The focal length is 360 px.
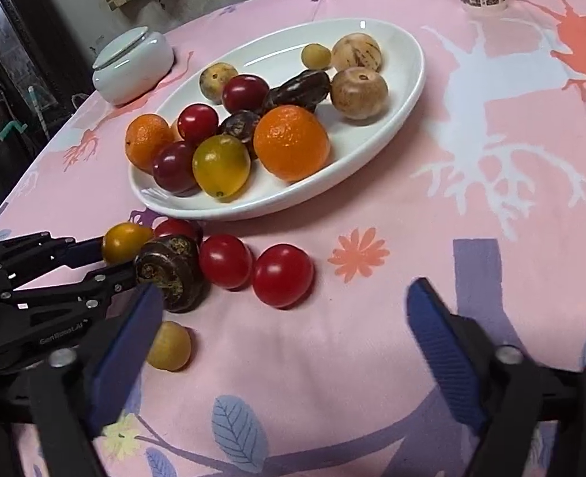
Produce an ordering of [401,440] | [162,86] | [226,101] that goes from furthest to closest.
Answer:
1. [162,86]
2. [226,101]
3. [401,440]

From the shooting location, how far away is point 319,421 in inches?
5.67

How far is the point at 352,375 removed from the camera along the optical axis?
0.497ft

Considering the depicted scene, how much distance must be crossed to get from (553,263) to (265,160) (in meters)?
0.169

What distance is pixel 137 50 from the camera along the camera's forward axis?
432 mm

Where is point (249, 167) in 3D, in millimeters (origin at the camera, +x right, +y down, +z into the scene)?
(-29, -47, 233)

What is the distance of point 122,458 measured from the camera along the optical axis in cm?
16.0

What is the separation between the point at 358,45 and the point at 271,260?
0.187 m

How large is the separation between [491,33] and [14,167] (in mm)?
2135

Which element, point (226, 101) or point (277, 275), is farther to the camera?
point (226, 101)

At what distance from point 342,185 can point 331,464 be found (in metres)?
0.159

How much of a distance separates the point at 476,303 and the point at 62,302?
0.682ft

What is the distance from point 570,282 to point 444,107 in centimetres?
15.0

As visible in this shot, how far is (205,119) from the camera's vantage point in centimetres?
24.1

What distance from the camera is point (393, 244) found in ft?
0.596

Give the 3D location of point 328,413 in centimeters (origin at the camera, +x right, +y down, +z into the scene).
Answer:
(1.6, 7.9, 14.5)

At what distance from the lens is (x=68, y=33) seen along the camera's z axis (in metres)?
1.131

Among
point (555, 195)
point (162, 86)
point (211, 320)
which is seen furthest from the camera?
point (162, 86)

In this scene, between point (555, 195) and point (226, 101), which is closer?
point (555, 195)

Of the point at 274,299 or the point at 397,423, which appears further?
the point at 274,299

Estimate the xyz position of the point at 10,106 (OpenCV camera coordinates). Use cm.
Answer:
(-149.6, -63.2, 133.2)

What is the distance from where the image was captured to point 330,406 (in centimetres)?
14.6

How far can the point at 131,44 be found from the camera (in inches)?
16.70
